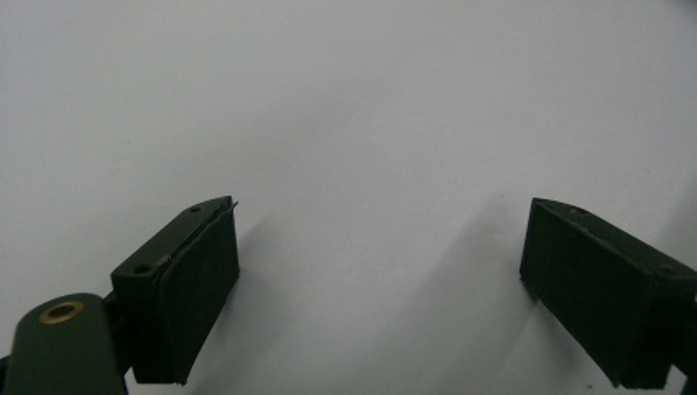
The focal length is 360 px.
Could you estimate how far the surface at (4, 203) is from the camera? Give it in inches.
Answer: 4.4 inches.
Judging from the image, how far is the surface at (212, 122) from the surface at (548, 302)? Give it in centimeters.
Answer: 11.6 centimeters.
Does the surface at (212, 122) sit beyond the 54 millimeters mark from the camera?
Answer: Yep.
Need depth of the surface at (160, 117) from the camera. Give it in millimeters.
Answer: 127 millimeters.
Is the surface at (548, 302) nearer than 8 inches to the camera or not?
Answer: Yep.
